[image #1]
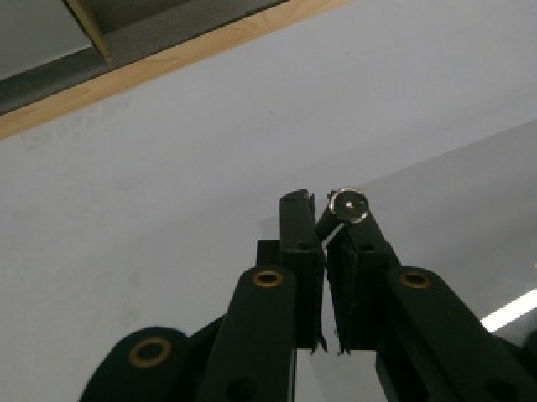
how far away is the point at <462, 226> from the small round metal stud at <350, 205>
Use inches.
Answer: 6.0 inches.
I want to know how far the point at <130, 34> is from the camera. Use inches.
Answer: 52.3 inches.
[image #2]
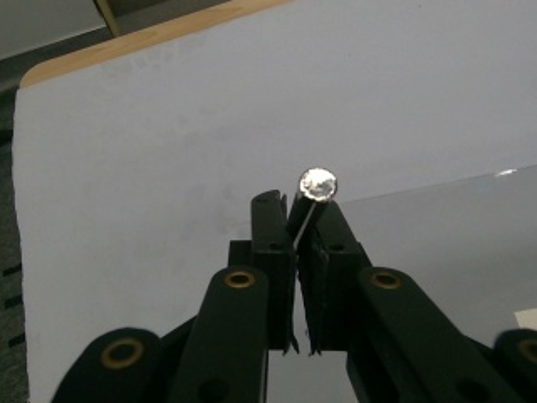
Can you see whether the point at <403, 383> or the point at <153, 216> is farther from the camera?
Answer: The point at <153, 216>.
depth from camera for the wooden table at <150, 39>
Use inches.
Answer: 12.6 inches.
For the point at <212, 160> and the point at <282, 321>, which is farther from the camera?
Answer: The point at <212, 160>.
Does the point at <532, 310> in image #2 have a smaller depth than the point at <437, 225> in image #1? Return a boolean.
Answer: True
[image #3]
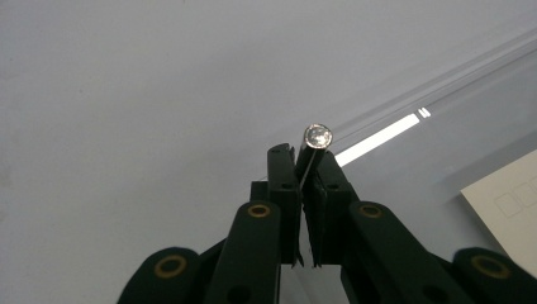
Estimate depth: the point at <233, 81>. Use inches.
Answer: 6.4 inches.
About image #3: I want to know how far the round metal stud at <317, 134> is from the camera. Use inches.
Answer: 3.1 inches.
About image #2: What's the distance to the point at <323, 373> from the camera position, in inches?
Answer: 6.8 inches.
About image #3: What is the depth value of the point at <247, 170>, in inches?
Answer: 5.5 inches.
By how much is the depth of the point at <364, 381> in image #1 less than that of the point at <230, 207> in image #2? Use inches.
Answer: 1.7 inches.
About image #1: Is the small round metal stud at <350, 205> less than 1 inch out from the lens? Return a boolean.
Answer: False
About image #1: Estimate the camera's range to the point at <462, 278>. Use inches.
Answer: 7.7 inches.
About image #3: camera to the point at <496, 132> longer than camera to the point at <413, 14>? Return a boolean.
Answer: False
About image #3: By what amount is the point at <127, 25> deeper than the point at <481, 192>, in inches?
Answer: 2.0 inches.
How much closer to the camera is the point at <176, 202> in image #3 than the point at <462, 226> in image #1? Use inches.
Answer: 3.0 inches.
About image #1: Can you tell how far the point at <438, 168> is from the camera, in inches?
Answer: 9.1 inches.
